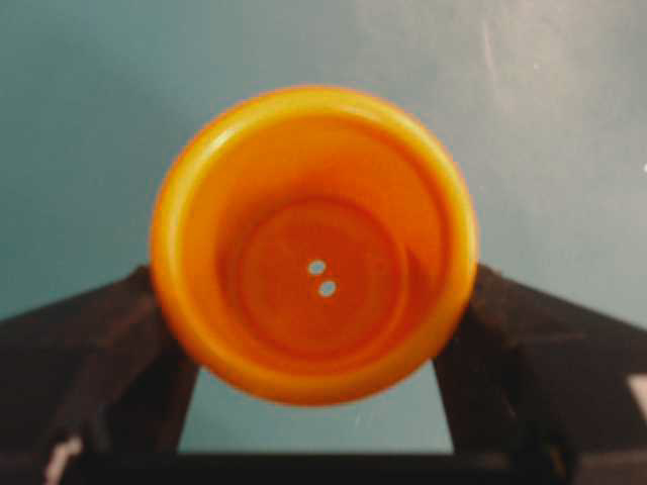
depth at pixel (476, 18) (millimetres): 295
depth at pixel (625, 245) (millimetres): 277
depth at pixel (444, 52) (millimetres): 290
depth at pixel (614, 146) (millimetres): 287
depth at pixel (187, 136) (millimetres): 273
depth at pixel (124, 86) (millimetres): 276
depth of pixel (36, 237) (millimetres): 260
